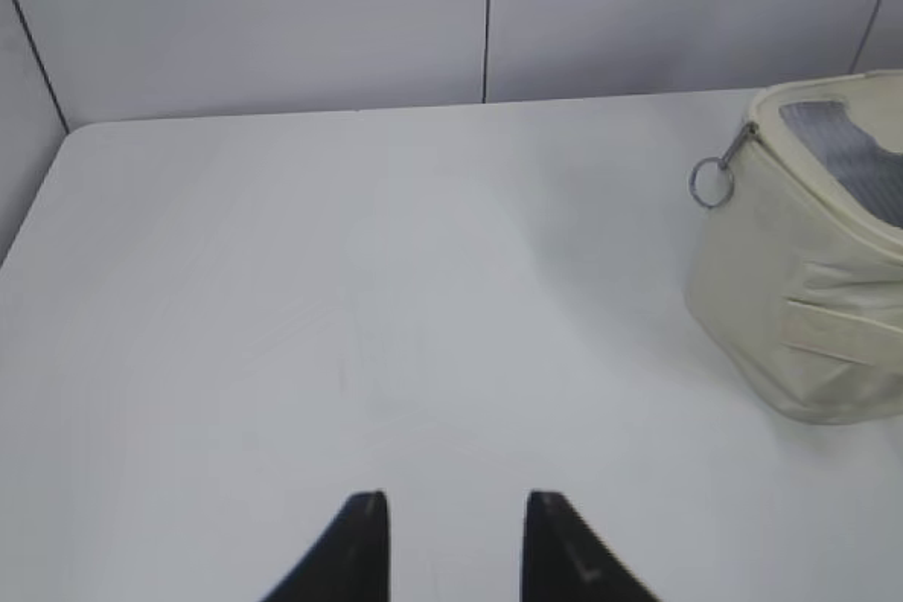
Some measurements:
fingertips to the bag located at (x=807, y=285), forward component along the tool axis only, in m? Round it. 0.28m in the pointing direction.
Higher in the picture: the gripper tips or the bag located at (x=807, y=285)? In the picture, the bag located at (x=807, y=285) appears higher than the gripper tips.
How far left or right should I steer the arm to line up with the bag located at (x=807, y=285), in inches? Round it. 8in to the right or so.
